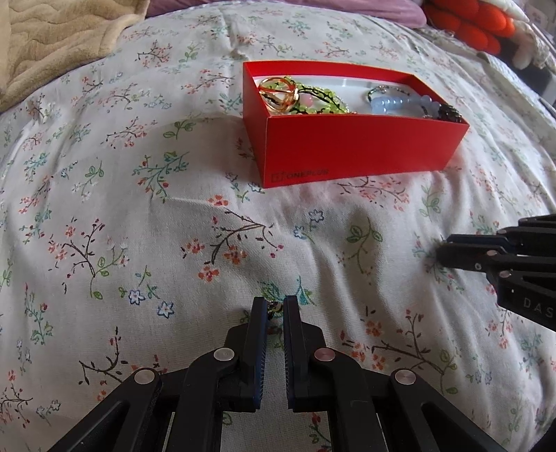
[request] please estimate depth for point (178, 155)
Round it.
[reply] 17 cm
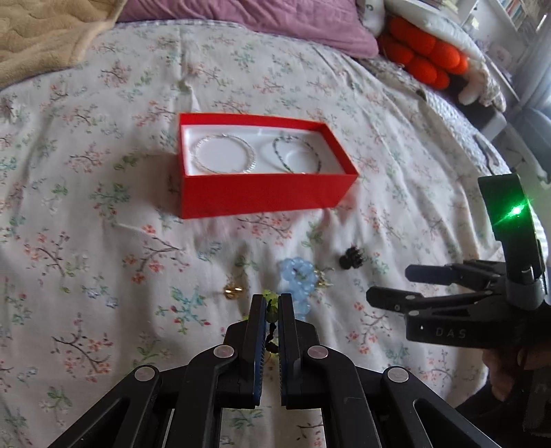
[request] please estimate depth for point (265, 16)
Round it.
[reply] 49 cm
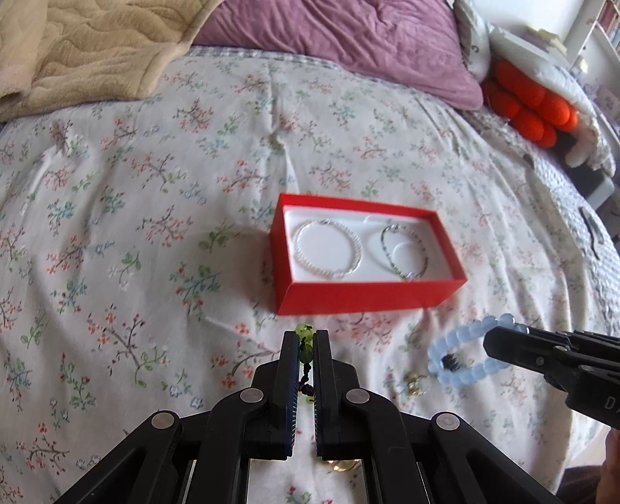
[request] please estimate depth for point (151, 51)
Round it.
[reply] 35 cm
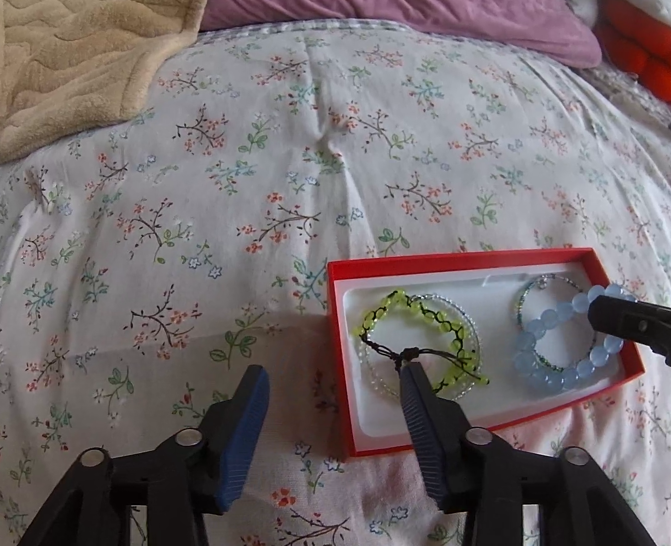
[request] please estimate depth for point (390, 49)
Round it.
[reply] 33 cm
